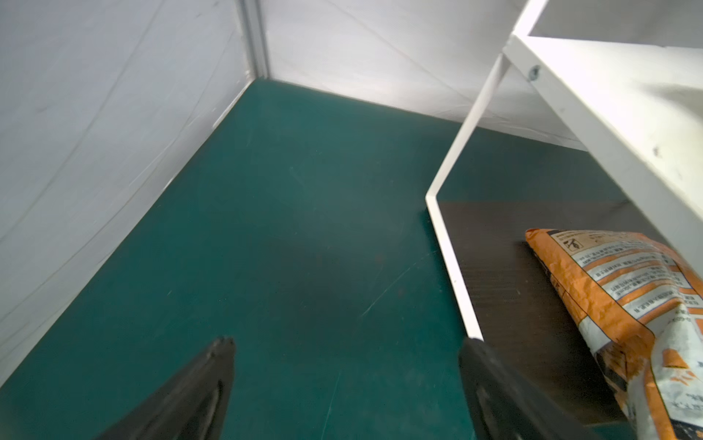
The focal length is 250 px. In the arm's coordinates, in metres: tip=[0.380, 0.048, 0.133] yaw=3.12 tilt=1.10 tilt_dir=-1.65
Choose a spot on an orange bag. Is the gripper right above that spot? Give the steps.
Orange bag: at (623, 289)
Spot straight below the gripper: (332, 379)
Gap right in the picture ≈ 0.217 m
Gap up in the picture ≈ 0.051 m
Picture right, in the arm's axes = (cos(yaw), sin(yaw)) = (cos(3.12), sin(3.12)) = (-1.000, 0.022)
Picture up, in the arm's axes = (-sin(yaw), cos(yaw)) = (-0.022, -1.000)
Move = gap right · picture right + gap up · picture up = 0.217 · (-1.000, 0.022) + 0.051 · (-0.022, -1.000) = (-0.218, -0.046) m
Goal = tip + move = (0.380, 0.048) + (-0.218, -0.046) = (0.162, 0.002) m
Distance to move = √((-0.218)² + (-0.046)²) = 0.223 m
Lined up (within 0.02 m)? 0.223 ≥ 0.02, so no
